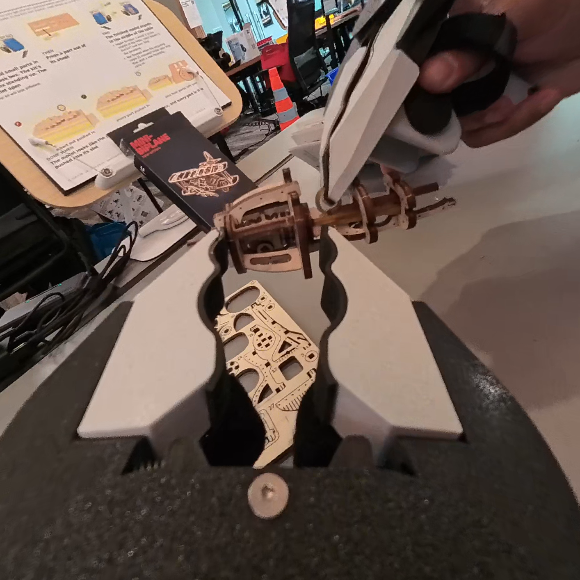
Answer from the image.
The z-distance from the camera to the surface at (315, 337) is 24.7 cm.
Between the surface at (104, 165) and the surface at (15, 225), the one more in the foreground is the surface at (104, 165).
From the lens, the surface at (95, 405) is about 6.6 cm away.
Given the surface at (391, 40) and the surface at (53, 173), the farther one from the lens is the surface at (53, 173).
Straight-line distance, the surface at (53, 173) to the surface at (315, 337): 36.4 cm.
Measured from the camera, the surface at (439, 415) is 6.9 cm away.
